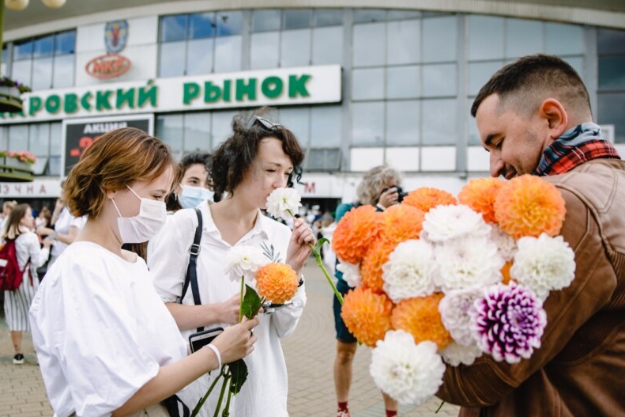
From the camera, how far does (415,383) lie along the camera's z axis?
1057mm

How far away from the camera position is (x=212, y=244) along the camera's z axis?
7.51ft

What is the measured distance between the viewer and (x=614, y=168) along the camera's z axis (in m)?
1.42

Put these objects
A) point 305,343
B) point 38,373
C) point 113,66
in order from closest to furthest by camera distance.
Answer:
point 38,373 < point 305,343 < point 113,66

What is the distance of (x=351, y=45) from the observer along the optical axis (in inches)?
950

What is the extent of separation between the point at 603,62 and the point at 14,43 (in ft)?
108

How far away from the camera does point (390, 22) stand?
23.7 meters

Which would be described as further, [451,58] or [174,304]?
[451,58]

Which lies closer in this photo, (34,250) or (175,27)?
(34,250)

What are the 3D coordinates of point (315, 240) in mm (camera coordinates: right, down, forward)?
(14, 145, 2132)

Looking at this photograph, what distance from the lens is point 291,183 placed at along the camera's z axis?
2718mm

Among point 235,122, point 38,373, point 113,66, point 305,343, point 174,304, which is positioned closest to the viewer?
point 174,304

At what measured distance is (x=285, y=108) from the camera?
24.7 metres

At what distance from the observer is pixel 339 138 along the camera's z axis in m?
23.9

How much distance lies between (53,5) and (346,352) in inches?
389

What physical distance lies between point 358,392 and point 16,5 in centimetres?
1055

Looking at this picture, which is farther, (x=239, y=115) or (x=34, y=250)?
(x=34, y=250)

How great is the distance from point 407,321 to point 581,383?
522 millimetres

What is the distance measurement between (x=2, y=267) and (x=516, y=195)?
22.9 feet

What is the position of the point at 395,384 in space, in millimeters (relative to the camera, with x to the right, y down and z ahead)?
(185, 394, 1070)

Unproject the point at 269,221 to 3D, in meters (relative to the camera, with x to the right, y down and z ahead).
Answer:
(-0.23, 0.07, 2.61)

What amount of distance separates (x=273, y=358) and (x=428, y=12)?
79.3 ft

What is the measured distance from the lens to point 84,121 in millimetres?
26880
